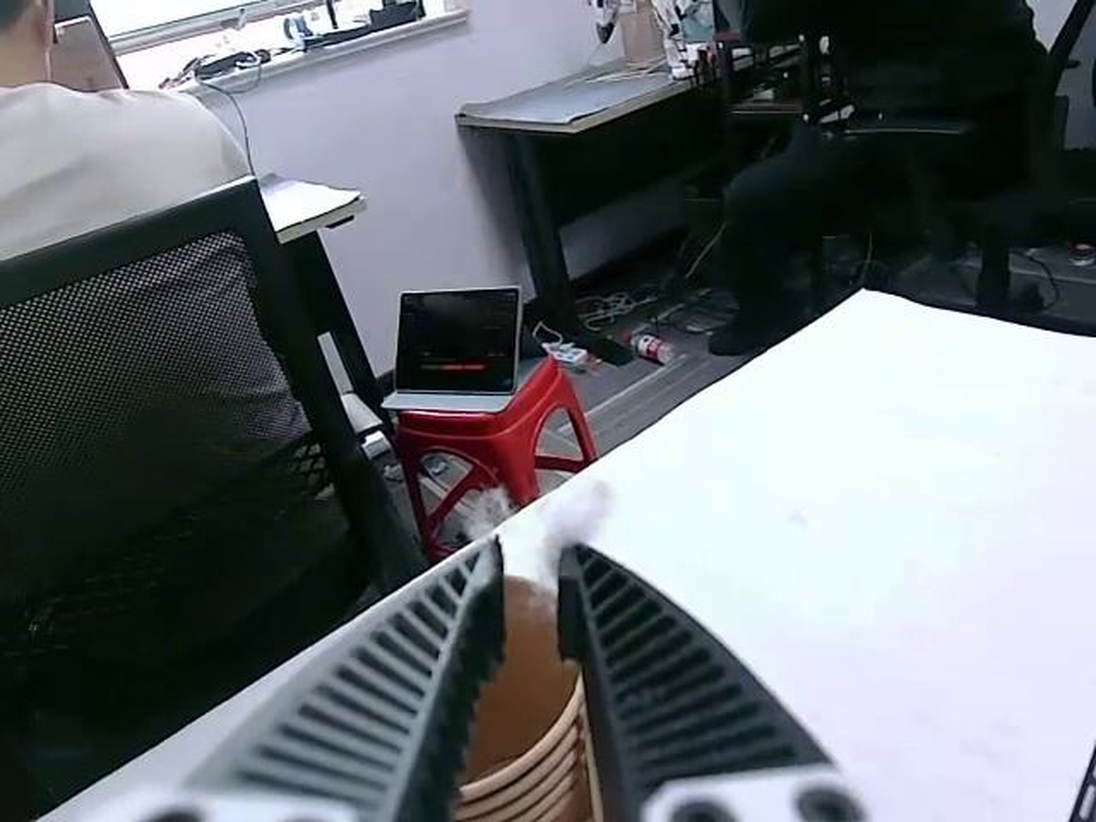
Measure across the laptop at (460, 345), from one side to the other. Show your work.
Actual size ≈ 21.8 cm
Edge pixels: (460, 290), (460, 411)
Size in the image = 411 - 290 = 121 px
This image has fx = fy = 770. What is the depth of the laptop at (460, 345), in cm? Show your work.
Distance = focal length * actual size / size in the image = 770 * 21.8 / 121 = 138.7 cm
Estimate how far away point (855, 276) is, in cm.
214.8
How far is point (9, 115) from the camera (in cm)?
64.7
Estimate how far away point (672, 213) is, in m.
2.744
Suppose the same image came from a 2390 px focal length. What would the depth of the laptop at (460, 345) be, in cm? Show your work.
Distance = focal length * actual size / size in the image = 2390 * 21.8 / 121 = 430.6 cm
